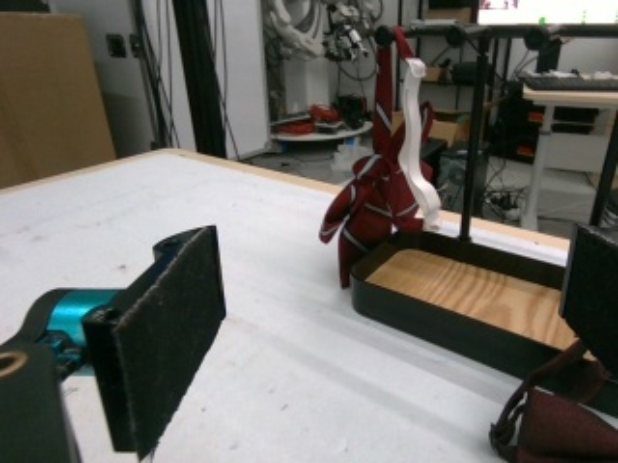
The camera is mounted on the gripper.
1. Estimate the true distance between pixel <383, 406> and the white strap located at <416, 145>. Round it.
17 centimetres
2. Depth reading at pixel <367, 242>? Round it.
33 centimetres
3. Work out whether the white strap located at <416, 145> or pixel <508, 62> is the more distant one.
pixel <508, 62>
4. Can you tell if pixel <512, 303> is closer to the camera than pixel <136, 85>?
yes
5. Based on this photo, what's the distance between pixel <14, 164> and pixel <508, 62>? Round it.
276 centimetres
